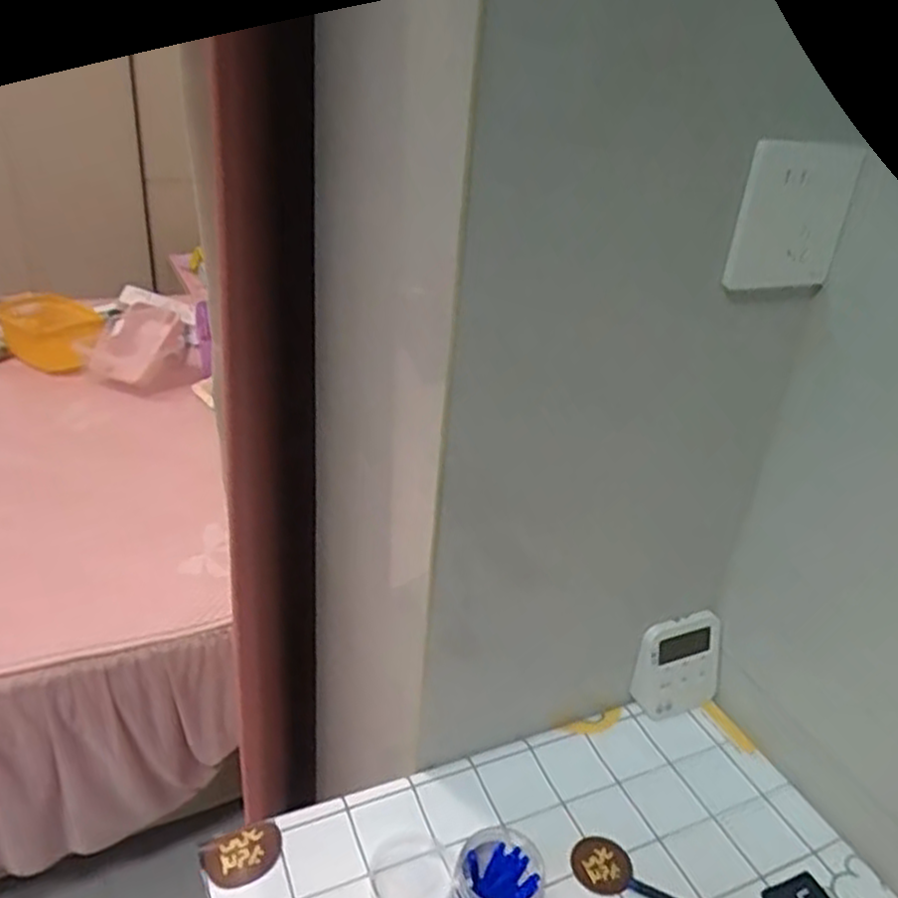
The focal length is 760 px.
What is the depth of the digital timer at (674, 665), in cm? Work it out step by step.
Edge pixels: (674, 620), (674, 716)
Physical size ≈ 7.7 cm
Size in pixels = 716 − 620 = 96 px
Distance = focal length × physical size / size in pixels = 760 × 7.7 / 96 = 61.0 cm
